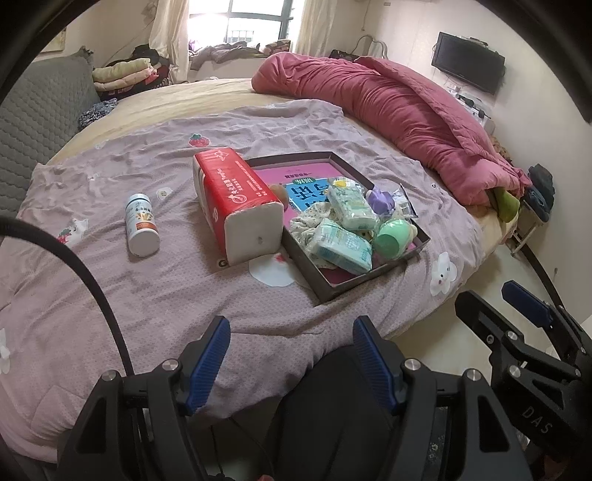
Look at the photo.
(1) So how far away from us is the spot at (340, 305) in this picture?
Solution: 27.2 cm.
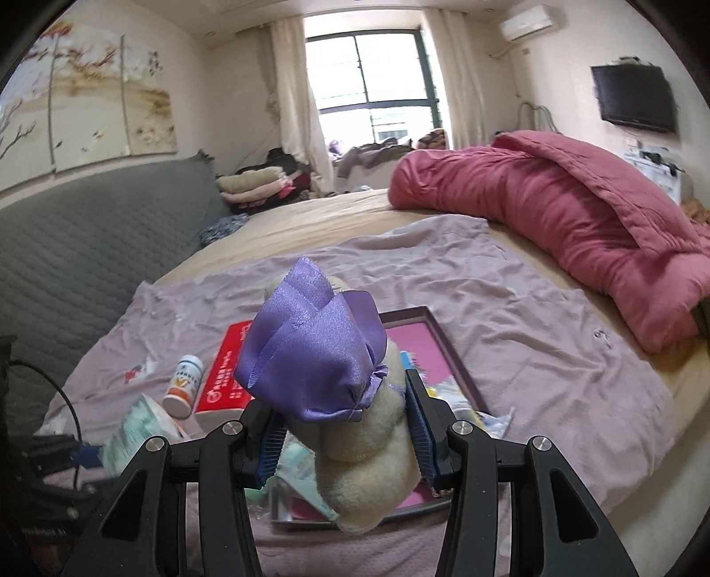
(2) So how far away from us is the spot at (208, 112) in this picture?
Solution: 202.0 cm.
